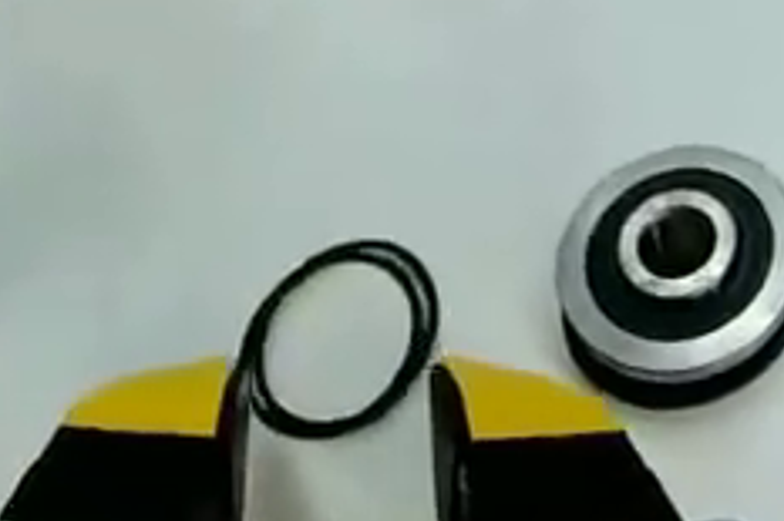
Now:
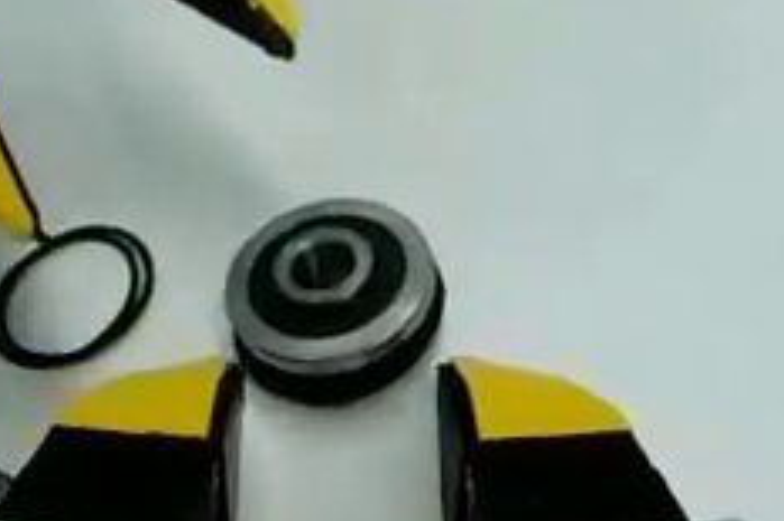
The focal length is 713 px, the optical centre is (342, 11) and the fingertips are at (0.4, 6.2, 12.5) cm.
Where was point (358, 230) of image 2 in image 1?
[702, 190]
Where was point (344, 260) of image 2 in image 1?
[703, 231]
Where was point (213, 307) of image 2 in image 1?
[525, 312]
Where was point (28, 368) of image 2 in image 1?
[316, 439]
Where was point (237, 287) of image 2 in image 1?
[571, 282]
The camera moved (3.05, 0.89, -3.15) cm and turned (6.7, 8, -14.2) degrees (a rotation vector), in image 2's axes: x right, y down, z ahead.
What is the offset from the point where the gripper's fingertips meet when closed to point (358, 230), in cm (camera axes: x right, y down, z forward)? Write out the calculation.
In image 1: (702, 190)
Lens distortion: too large to triangulate
Estimated depth: about 14.0 cm
Right of the camera = (x - centre x) * depth / focal length = (358 - 342) * 14.0 / 713 = 0.3 cm
Down from the camera = (y - centre y) * depth / focal length = (230 - 11) * 14.0 / 713 = 4.3 cm
From the fingertips = (right, down, depth) - fingertips = (0.3, 4.3, 14.0) - (0.4, 6.2, 12.5) = (-0.1, -1.9, 1.5) cm
Between the fingers? maybe
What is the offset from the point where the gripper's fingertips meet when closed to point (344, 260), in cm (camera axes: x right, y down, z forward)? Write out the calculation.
In image 1: (703, 231)
Lens distortion: too large to triangulate
Estimated depth: about 13.5 cm
Right of the camera: about 0.1 cm
Down from the camera: about 4.9 cm
From the fingertips = (right, down, depth) - fingertips = (0.1, 4.9, 13.5) - (0.4, 6.2, 12.5) = (-0.3, -1.3, 1.0) cm
Between the fingers? maybe
